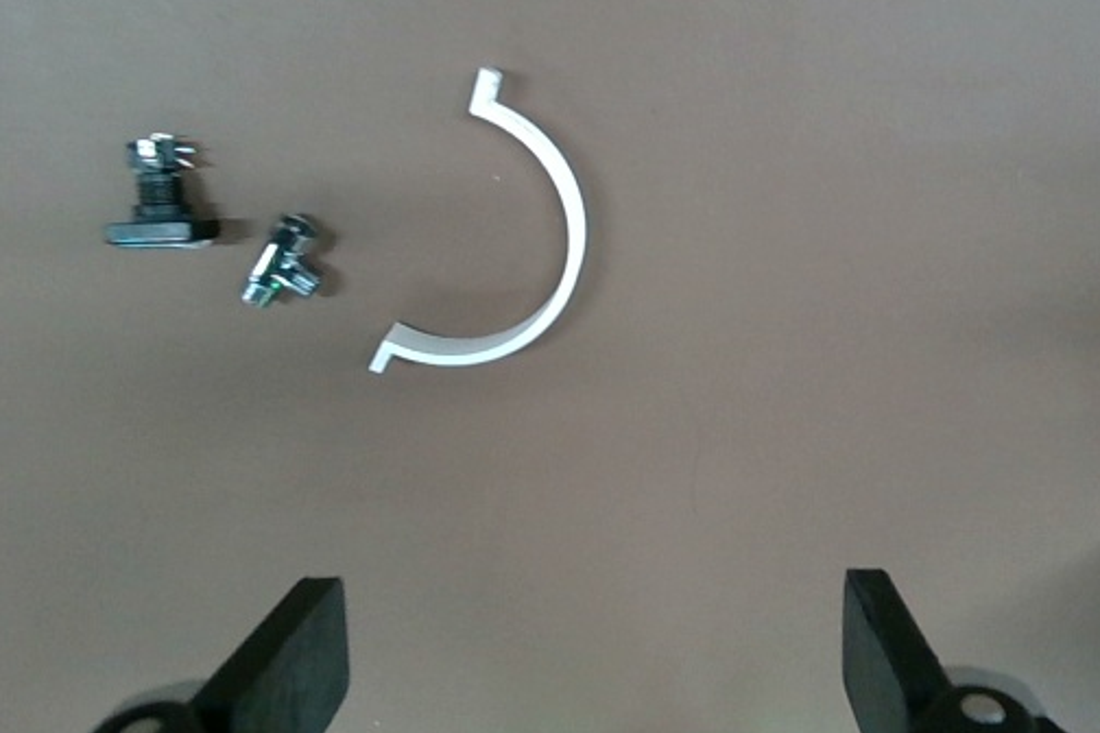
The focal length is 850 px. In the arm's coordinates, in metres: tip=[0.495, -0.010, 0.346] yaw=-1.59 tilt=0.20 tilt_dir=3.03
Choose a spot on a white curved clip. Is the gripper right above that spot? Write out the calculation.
White curved clip: pixel (407, 341)
Going straight down, the gripper lands at: (645, 209)
Error right in the image ≈ -0.147 m
Error up in the image ≈ -0.077 m
Image right, in the arm's axes = (cos(yaw), sin(yaw)) = (cos(-1.59), sin(-1.59)) = (-0.019, -1.000)
Image up, in the arm's axes = (-sin(yaw), cos(yaw)) = (1.000, -0.019)
Move = error right × image right + error up × image up = -0.147 × (-0.019, -1.000) + (-0.077) × (1.000, -0.019) = (-0.074, 0.148) m
New position = tip + move = (0.495, -0.010) + (-0.074, 0.148) = (0.421, 0.138) m
Distance to move = √((-0.074)² + 0.148²) = 0.165 m
Lined up (within 0.02 m)? 0.165 ≥ 0.02, so no
